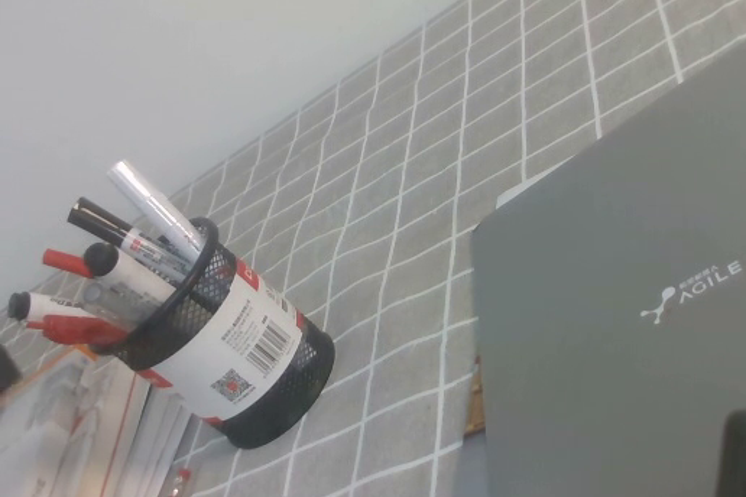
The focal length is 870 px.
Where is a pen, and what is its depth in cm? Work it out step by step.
Position in the image: (130, 182)
Endpoints: (116, 165), (199, 252)
Apparent size = sqrt((199 - 116)^2 + (252 - 165)^2) = 120 px
Actual size ≈ 5.5 cm
Distance from the camera = focal length * actual size / apparent size = 870 * 5.5 / 120 = 39.9 cm
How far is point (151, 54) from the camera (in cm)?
73.3
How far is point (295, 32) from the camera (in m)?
0.730
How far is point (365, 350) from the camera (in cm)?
46.9
